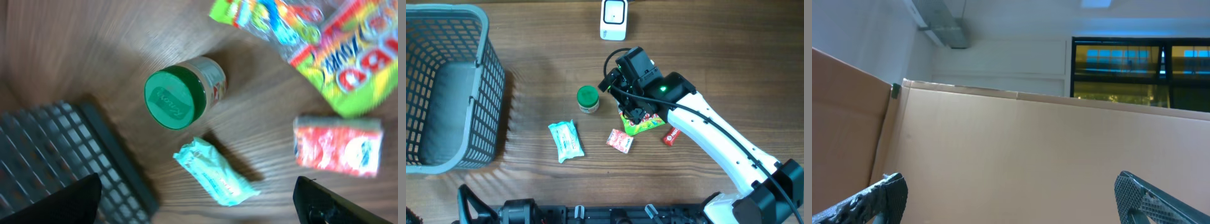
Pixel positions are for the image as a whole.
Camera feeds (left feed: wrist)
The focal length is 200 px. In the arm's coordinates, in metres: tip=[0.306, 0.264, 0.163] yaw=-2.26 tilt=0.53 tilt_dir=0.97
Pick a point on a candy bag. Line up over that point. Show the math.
Candy bag: at (323, 56)
Going straight down, the gripper lands at: (275, 81)
Offset right in the picture ≈ 0.040 m
Offset up in the picture ≈ 0.035 m
Picture right, in the arm's axes = (cos(yaw), sin(yaw)) = (cos(-2.26), sin(-2.26)) = (-0.636, -0.772)
Picture up, in the arm's axes = (-sin(yaw), cos(yaw)) = (0.772, -0.636)
Move = offset right × picture right + offset up × picture up = 0.040 × (-0.636, -0.772) + 0.035 × (0.772, -0.636) = (0.002, -0.053) m
Goal = tip + move = (0.306, 0.264) + (0.002, -0.053) = (0.308, 0.211) m
Distance to move = √(0.002² + (-0.053)²) = 0.053 m
Already lined up (within 0.02 m)? 0.053 ≥ 0.02, so no
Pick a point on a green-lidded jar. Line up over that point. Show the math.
Green-lidded jar: at (177, 96)
Going straight down, the gripper lands at: (275, 81)
Offset right in the picture ≈ -0.077 m
Offset up in the picture ≈ -0.005 m
Picture right, in the arm's axes = (cos(yaw), sin(yaw)) = (cos(-2.26), sin(-2.26)) = (-0.636, -0.772)
Picture up, in the arm's axes = (-sin(yaw), cos(yaw)) = (0.772, -0.636)
Move = offset right × picture right + offset up × picture up = -0.077 × (-0.636, -0.772) + (-0.005) × (0.772, -0.636) = (0.045, 0.063) m
Goal = tip + move = (0.306, 0.264) + (0.045, 0.063) = (0.351, 0.327) m
Distance to move = √(0.045² + 0.063²) = 0.077 m
Already lined up (within 0.02 m)? 0.077 ≥ 0.02, so no
